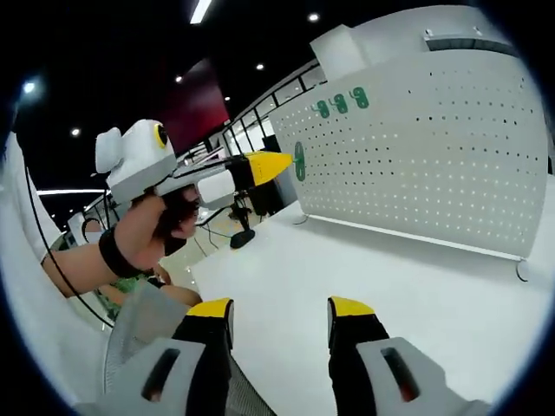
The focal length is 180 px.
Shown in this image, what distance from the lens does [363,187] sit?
394 millimetres

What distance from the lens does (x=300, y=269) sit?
403 millimetres

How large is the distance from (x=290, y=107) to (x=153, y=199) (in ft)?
1.42

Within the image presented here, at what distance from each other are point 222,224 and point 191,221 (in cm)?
348.1

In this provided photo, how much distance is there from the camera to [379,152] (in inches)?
12.50

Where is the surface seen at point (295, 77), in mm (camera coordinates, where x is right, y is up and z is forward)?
(332, 3108, 3290)

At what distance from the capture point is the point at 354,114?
31.3 centimetres

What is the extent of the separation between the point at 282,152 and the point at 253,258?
34.3 centimetres

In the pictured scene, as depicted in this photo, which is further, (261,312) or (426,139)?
(261,312)

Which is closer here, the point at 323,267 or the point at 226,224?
the point at 323,267

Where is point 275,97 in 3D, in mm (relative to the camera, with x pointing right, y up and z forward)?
(-135, 3004, 4004)

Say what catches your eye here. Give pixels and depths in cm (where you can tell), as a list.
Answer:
- table [347, 269]: 35.0 cm
- hook [298, 161]
- pegboard [434, 164]

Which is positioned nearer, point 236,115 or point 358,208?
point 358,208

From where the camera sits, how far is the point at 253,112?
465.4cm

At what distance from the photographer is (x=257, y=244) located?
0.58m

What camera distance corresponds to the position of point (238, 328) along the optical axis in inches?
11.77

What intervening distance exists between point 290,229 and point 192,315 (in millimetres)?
531

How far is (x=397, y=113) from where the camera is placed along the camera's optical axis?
0.24 m
